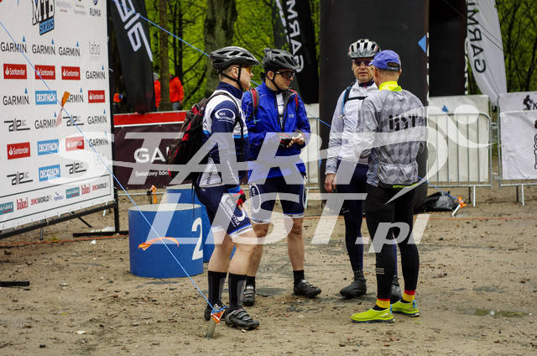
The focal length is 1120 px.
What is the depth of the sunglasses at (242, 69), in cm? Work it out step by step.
Edge pixels: (231, 68), (252, 70)
Real size across the line of sight ≈ 13.4 cm
Size in pixels = √((252 − 231)² + (70 − 68)²) = 21 px
Distance = focal length × real size / size in pixels = 1120 × 13.4 / 21 = 714.7 cm
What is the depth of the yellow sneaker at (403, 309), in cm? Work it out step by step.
Edge pixels: (391, 307), (418, 309)
Real size across the line of sight ≈ 18.6 cm
Size in pixels = √((418 − 391)² + (309 − 307)²) = 27 px
Distance = focal length × real size / size in pixels = 1120 × 18.6 / 27 = 771.6 cm
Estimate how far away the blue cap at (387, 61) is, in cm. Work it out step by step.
Edge pixels: (370, 63), (401, 63)
Real size across the line of sight ≈ 20.0 cm
Size in pixels = 401 − 370 = 31 px
Distance = focal length × real size / size in pixels = 1120 × 20.0 / 31 = 722.6 cm
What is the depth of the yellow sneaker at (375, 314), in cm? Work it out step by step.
Edge pixels: (350, 316), (394, 315)
Real size across the line of sight ≈ 28.0 cm
Size in pixels = √((394 − 350)² + (316 − 315)²) = 44 px
Distance = focal length × real size / size in pixels = 1120 × 28.0 / 44 = 712.7 cm
